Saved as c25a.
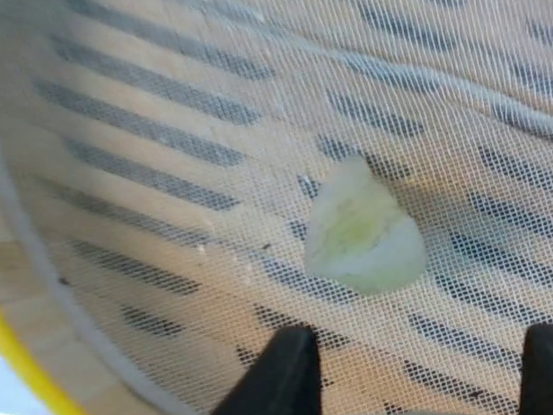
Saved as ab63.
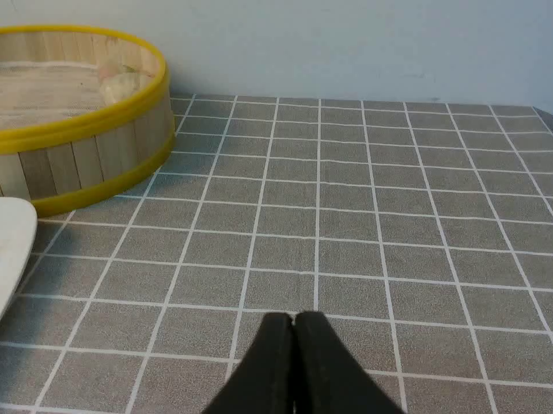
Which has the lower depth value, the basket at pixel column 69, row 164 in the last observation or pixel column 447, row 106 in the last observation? The basket at pixel column 69, row 164 in the last observation.
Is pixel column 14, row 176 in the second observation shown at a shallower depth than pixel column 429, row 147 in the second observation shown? Yes.
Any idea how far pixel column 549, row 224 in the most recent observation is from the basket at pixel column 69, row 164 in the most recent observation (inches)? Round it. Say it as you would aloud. Thirteen inches.
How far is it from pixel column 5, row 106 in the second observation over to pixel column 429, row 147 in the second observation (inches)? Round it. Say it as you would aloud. Fifteen inches.
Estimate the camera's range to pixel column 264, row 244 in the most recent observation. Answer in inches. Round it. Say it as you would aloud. Fourteen inches.
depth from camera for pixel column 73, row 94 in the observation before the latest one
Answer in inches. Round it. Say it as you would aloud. Ten inches.
